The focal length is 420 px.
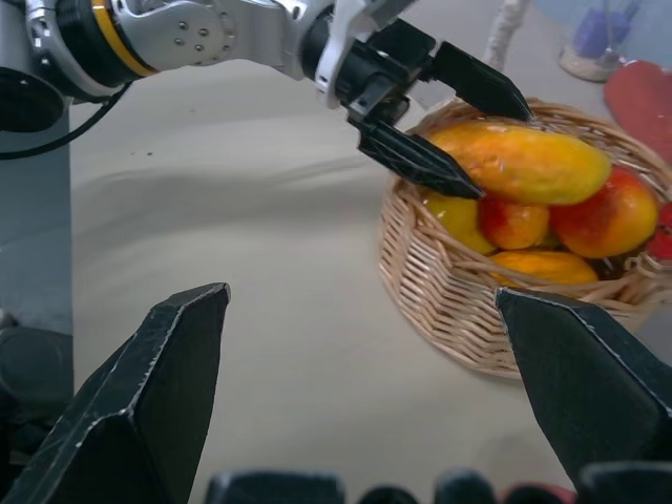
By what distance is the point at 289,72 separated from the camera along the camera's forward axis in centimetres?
26.5

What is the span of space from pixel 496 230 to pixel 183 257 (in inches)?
9.35

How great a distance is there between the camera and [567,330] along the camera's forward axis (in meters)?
0.075

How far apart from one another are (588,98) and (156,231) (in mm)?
586

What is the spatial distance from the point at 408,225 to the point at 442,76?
106 millimetres

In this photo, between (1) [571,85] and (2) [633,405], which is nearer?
(2) [633,405]

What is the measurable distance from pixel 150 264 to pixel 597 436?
1.042ft

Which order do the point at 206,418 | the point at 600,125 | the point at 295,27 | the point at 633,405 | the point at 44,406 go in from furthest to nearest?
1. the point at 44,406
2. the point at 600,125
3. the point at 295,27
4. the point at 206,418
5. the point at 633,405

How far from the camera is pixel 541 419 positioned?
0.084 metres

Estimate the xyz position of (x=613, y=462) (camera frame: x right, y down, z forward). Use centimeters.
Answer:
(4.5, 3.3, 6.5)

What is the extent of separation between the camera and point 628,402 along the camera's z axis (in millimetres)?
62

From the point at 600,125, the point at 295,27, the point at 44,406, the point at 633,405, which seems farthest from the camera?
the point at 44,406

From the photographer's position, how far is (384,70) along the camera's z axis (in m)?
0.223

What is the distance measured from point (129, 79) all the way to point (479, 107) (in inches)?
9.33

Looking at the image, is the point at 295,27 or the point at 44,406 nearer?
the point at 295,27

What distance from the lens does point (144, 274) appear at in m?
0.318

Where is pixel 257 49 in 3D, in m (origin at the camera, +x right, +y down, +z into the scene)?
(-0.045, -0.127, 0.257)

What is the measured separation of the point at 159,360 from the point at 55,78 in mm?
268

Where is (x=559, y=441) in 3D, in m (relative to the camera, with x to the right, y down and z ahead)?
(0.044, 0.036, 0.078)

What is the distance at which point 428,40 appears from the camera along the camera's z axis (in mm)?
242

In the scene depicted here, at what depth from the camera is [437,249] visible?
24.1 centimetres

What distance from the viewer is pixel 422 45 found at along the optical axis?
237mm

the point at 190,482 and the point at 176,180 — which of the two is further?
the point at 176,180
